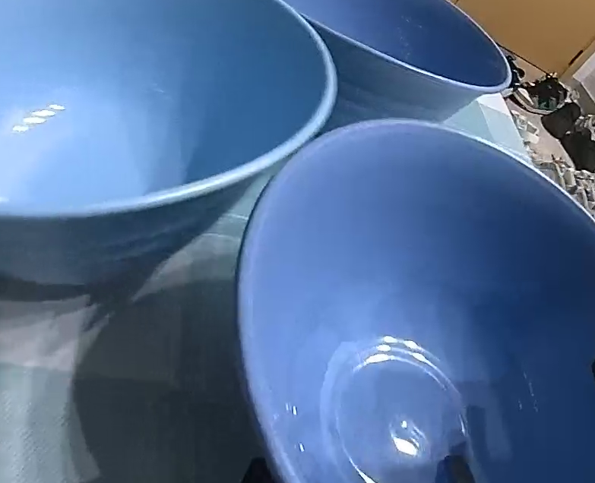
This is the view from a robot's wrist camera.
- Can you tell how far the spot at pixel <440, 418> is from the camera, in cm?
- 16.4 centimeters, roughly.
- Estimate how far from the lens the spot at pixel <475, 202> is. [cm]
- It's about 16.7 centimeters away.
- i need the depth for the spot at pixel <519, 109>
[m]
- The camera is 1.551 meters from the spot at pixel <519, 109>.
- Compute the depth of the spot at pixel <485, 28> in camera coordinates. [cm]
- Estimated at 195.6 centimeters.
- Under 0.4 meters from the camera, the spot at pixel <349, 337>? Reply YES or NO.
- YES
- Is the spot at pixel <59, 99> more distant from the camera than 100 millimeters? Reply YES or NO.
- YES
